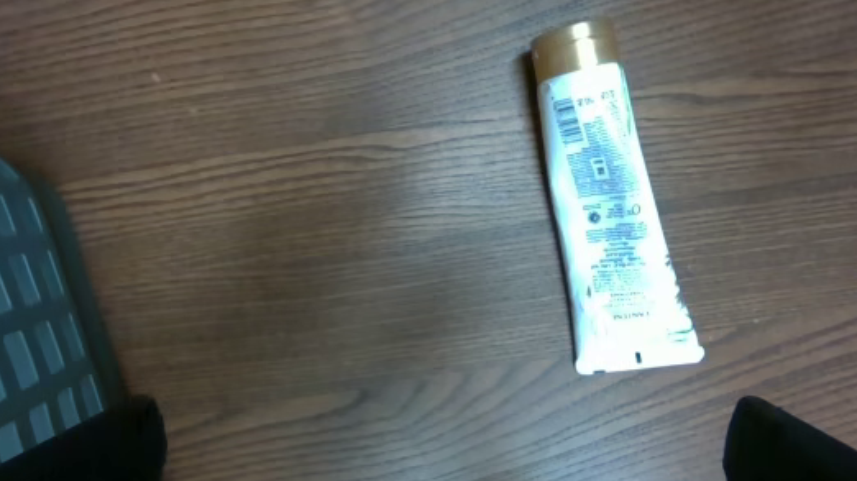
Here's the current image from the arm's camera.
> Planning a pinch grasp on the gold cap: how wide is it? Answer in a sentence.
The real width of the gold cap is roughly 2.5cm.
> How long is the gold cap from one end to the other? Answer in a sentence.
At full length, the gold cap measures close to 4.6cm.
